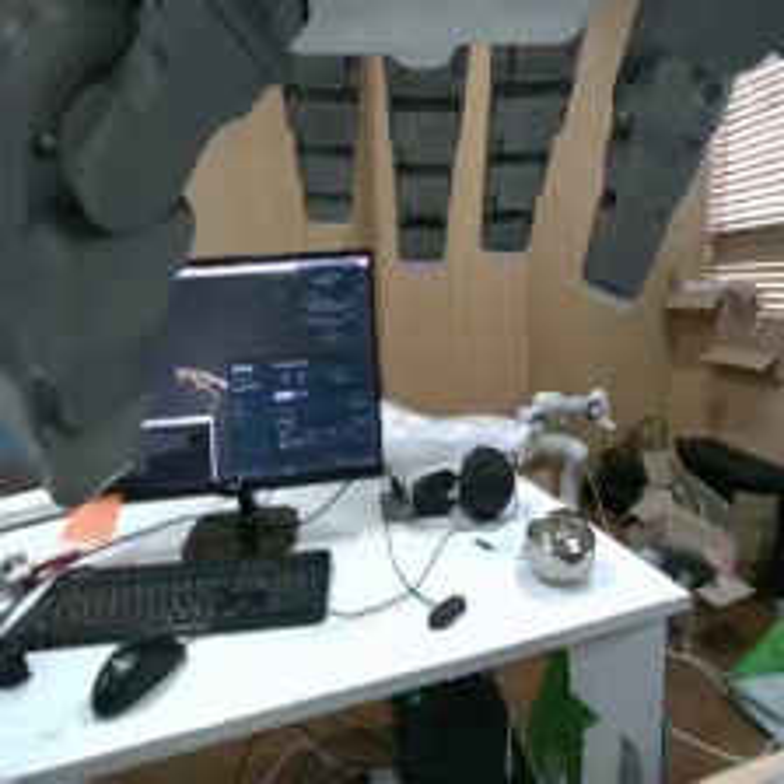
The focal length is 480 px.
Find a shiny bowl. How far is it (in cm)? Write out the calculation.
Location: (561, 547)
Endpoints: (523, 549), (593, 549)
Size in pixels = 593 - 523 = 70 px
Real size ≈ 10.8 cm
Distance = focal length * real size / size in pixels = 480 * 10.8 / 70 = 74.1 cm
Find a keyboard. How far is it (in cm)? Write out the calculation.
Location: (173, 596)
Endpoints: (34, 611), (327, 585)
Size in pixels = sqrt((327 - 34)^2 + (611 - 585)^2) = 294 px
Real size ≈ 43.3 cm
Distance = focal length * real size / size in pixels = 480 * 43.3 / 294 = 70.7 cm
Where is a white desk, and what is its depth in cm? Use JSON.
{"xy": [404, 652], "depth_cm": 61.9}
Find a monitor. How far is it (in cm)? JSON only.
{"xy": [264, 369], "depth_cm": 89.3}
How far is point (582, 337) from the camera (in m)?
3.134
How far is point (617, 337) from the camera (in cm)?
318.4
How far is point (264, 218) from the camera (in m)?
2.538
